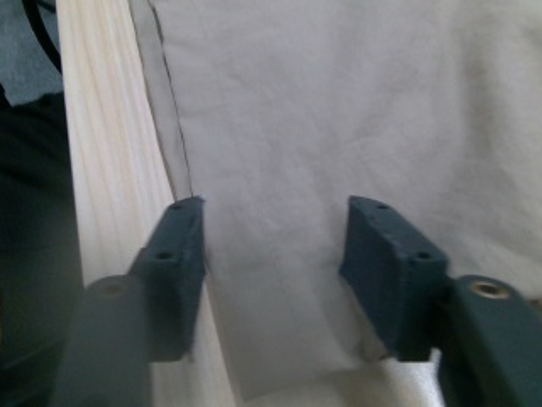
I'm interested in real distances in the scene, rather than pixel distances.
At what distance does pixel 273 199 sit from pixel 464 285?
0.208 feet

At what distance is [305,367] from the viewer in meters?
0.091

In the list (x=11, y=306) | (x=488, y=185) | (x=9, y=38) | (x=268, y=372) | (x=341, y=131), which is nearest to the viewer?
(x=268, y=372)

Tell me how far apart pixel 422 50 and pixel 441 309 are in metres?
0.116

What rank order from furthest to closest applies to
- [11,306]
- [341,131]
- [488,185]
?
[11,306] > [341,131] > [488,185]

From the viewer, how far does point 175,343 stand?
0.236 feet

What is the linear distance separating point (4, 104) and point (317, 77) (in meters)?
0.395

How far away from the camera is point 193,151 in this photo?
137mm

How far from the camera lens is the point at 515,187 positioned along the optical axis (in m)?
0.109

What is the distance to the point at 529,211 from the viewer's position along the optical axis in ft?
0.343

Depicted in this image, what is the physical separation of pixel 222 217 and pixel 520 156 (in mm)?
91

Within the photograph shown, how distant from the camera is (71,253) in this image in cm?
18.2

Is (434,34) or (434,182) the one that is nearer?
(434,182)

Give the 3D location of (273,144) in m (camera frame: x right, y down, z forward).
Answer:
(0.001, -0.021, 0.135)

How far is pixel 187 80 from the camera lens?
162mm

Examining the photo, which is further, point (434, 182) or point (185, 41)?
point (185, 41)

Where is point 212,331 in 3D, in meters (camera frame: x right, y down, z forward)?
(-0.015, 0.033, 0.094)

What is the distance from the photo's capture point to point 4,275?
0.555 feet

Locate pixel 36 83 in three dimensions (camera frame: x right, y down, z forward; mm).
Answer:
(-781, -398, 1162)

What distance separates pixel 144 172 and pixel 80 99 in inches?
2.30

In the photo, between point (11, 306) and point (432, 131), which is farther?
point (11, 306)

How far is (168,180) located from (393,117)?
8.5cm

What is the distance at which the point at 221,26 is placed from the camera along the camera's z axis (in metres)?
0.174
